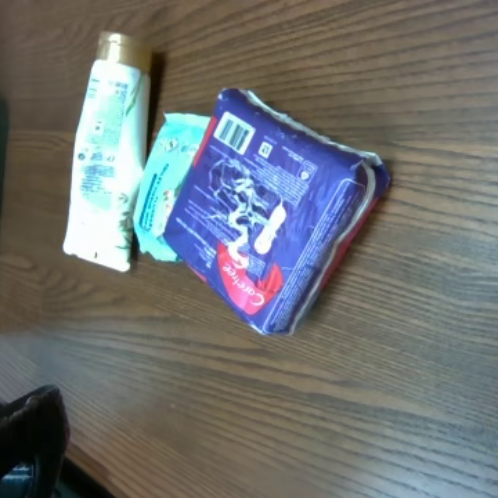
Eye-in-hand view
[request] How far should you strafe to line up with the teal packet located at <179, 139> in cm?
[reply] 8.7 left
[request] Does the purple packet located at <282, 188> lie closer than 10 cm to the tips of the claw? Reply YES or NO.
[reply] NO
[request] How far must I push the gripper forward so the fingertips line up with the teal packet located at <179, 139> in cm? Digits only.
[reply] 30.6
